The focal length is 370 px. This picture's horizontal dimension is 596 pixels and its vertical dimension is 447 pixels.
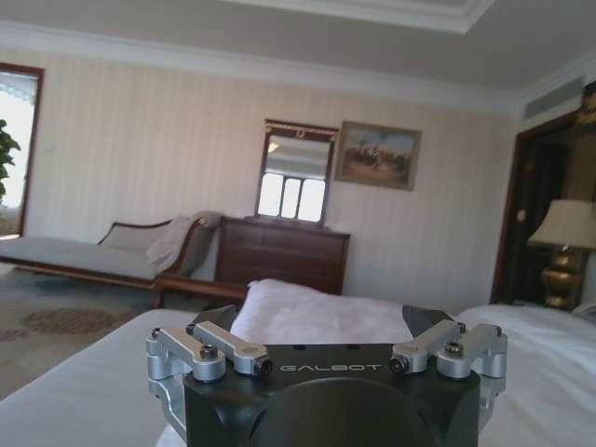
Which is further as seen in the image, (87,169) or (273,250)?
(87,169)

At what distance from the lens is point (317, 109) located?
3.647m

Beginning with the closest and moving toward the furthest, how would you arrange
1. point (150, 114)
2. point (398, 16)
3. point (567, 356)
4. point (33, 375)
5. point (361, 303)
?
point (567, 356)
point (361, 303)
point (33, 375)
point (398, 16)
point (150, 114)

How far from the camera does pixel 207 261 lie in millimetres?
3563

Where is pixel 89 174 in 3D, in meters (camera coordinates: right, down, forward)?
(-2.107, -0.534, 3.688)

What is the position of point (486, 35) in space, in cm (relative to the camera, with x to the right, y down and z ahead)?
(137.6, -140.3, 266.7)

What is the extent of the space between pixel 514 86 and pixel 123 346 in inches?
150.40

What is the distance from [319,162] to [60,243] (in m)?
2.552

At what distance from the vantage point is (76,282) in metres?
3.493

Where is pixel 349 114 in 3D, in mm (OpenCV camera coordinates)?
(506, -1126, 3643)

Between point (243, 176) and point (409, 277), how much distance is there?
1.942 meters

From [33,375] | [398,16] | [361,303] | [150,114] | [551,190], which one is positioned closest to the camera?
[361,303]

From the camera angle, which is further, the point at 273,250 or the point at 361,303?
the point at 273,250

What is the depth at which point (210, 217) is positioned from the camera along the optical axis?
3.016m

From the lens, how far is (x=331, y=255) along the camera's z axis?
10.529 feet

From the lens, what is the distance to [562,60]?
9.435ft

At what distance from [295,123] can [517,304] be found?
8.893 ft

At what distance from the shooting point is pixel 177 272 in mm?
2975

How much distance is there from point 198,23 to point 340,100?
144.8 cm

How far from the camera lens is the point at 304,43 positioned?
3.170 meters

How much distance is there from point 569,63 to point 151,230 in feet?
12.721

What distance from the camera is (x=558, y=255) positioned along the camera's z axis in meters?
2.407

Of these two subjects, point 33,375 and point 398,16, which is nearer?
point 33,375
